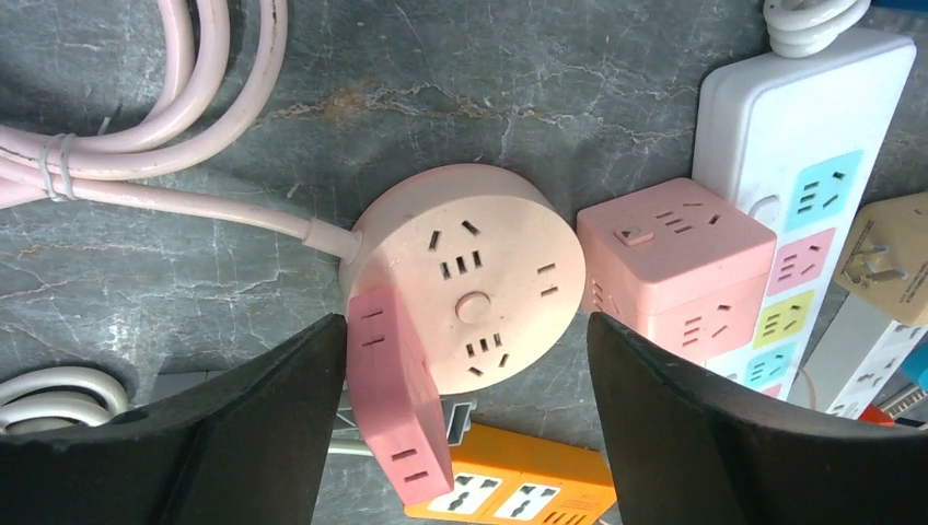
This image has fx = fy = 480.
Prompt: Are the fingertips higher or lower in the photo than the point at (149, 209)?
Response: Lower

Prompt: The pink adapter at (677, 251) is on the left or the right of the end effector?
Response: right

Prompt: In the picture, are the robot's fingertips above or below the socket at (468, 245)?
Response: Below

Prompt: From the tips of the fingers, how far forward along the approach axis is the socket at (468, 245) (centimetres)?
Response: 3.5

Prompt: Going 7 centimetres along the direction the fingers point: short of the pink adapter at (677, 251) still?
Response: No

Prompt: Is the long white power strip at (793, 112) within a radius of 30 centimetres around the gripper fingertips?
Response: Yes

